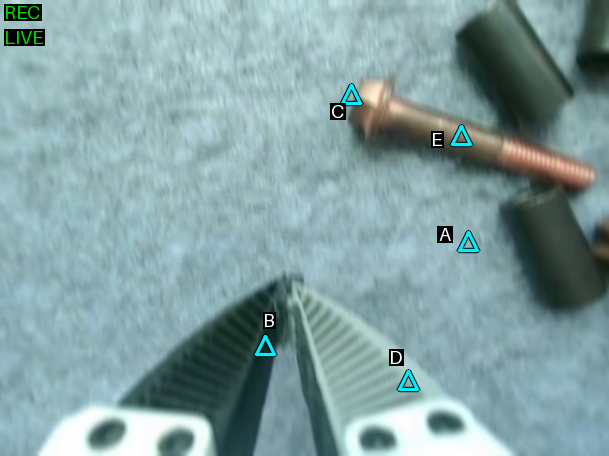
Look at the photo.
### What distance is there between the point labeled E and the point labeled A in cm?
3.4 cm.

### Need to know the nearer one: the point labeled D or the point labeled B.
The point labeled D.

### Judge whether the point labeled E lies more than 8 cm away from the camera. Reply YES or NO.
YES.

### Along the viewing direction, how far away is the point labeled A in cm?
14.0 cm.

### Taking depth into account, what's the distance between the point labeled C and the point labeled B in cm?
8.4 cm.

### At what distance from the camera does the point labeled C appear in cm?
14.1 cm.

